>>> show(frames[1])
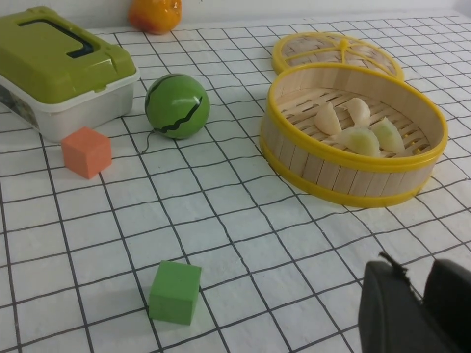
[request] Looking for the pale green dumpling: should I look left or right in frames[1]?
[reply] right
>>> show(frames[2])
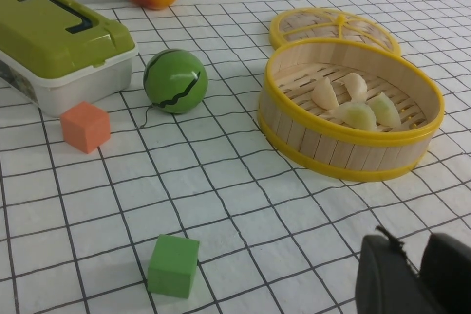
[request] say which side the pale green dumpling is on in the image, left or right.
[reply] right
